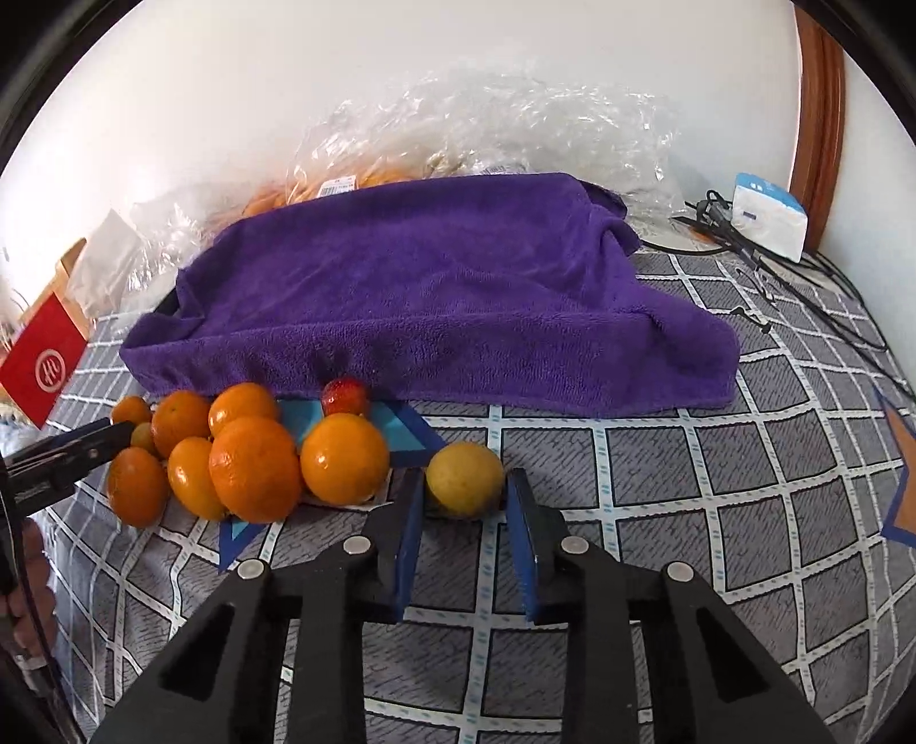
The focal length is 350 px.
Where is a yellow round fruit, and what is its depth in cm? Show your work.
Location: (464, 475)
Opposite edges: (426, 482), (504, 476)
Span in the image = sqrt((504 - 426)**2 + (482 - 476)**2) = 78 px
Real span ~ 2.5 cm
Depth = focal length * real span / span in the image = 350 * 2.5 / 78 = 11.2 cm
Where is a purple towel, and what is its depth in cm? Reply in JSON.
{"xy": [430, 287], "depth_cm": 20.2}
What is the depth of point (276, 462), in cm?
11.0
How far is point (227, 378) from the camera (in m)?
0.156
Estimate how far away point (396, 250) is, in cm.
24.2
